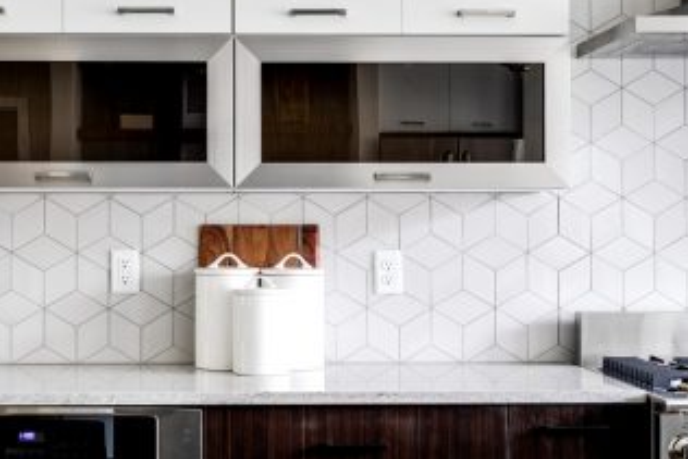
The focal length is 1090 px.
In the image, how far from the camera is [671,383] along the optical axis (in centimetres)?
251

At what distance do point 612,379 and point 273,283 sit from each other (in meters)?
0.86

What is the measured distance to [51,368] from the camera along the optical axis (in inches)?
112

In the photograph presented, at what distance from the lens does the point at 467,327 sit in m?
3.04

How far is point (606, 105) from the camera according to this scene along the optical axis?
3.07m

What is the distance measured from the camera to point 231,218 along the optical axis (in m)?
2.97

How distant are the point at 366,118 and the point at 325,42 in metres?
0.21

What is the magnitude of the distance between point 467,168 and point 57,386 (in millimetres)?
1103

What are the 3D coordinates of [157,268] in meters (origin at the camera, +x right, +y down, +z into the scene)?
(-0.51, 0.11, 2.95)

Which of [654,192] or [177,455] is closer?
[177,455]

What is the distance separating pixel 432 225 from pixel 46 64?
44.3 inches

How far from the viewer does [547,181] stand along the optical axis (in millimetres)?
2693

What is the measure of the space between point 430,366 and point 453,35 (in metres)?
0.89

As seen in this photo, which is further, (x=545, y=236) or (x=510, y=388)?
(x=545, y=236)

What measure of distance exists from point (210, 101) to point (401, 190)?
0.51 metres

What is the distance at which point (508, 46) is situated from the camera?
8.72 ft

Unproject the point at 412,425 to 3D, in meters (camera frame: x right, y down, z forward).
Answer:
(0.15, 0.43, 2.44)

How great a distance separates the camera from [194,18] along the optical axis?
2.56 meters

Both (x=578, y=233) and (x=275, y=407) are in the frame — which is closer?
(x=275, y=407)

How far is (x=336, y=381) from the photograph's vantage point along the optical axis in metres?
2.57

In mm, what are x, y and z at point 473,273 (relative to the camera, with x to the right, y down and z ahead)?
(353, 119, 3040)
